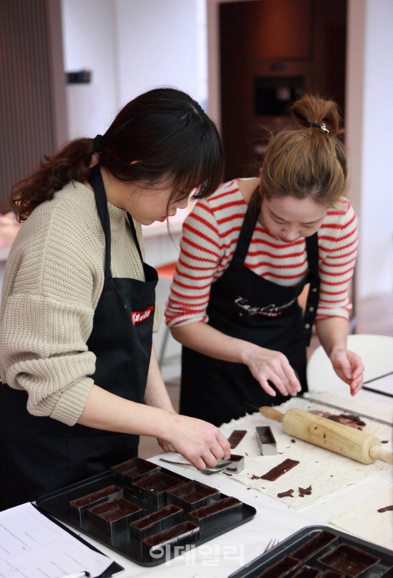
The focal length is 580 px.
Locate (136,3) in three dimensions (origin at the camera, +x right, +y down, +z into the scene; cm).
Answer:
(-56, -267, 545)

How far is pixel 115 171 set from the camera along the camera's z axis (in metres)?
1.04

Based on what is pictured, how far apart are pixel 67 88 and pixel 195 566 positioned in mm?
4698

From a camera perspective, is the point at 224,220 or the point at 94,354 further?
the point at 224,220

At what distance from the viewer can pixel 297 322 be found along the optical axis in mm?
1675

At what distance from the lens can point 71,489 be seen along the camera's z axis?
1.01m

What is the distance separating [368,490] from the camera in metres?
1.05

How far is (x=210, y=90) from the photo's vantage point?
4906 mm

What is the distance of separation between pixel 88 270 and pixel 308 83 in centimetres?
416

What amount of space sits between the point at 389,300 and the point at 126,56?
3.35 meters

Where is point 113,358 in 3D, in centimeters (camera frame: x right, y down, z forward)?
(-16, 13, 110)

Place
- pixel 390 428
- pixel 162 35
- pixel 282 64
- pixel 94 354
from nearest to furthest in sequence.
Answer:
pixel 94 354
pixel 390 428
pixel 282 64
pixel 162 35

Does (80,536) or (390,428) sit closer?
(80,536)

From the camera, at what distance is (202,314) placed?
1.49 m

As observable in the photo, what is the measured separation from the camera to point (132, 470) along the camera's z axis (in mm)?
1044

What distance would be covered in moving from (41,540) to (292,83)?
453 cm

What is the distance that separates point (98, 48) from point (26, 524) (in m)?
5.37

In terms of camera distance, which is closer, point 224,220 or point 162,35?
point 224,220

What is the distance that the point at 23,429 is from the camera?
1.09 metres

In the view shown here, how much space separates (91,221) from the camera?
1.04 meters

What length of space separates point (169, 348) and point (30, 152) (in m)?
1.92

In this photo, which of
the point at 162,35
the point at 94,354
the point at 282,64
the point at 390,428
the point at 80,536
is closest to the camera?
the point at 80,536

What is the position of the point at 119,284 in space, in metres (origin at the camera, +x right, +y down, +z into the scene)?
(-0.14, -0.01, 1.08)
